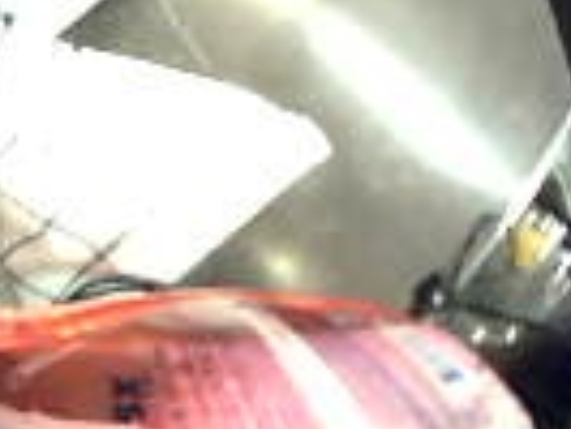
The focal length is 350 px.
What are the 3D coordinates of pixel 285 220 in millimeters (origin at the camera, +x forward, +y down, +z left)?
(297, 6, 0)

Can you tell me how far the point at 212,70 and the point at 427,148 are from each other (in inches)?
8.45

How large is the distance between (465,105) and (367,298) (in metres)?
0.246

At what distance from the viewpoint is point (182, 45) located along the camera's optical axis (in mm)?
190

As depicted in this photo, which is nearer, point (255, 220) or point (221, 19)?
point (221, 19)

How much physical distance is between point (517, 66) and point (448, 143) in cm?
12.9

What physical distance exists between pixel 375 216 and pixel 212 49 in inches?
8.64

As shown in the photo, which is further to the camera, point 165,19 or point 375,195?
point 375,195

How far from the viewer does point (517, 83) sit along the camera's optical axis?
0.323 metres

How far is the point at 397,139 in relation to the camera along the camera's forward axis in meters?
0.295

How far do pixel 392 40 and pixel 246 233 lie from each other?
0.194 meters

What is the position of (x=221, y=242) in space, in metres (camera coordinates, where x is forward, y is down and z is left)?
(0.282, 0.023, 0.051)

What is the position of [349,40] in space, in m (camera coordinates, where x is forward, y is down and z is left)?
(0.228, -0.124, -0.046)

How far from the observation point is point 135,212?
237 mm

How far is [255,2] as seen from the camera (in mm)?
191

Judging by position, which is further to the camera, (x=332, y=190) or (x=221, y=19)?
(x=332, y=190)

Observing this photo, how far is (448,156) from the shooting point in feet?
1.095

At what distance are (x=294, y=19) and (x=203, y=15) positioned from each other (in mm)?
61

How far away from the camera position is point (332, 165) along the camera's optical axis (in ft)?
0.932

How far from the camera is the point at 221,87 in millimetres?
214

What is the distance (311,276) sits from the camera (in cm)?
34.9
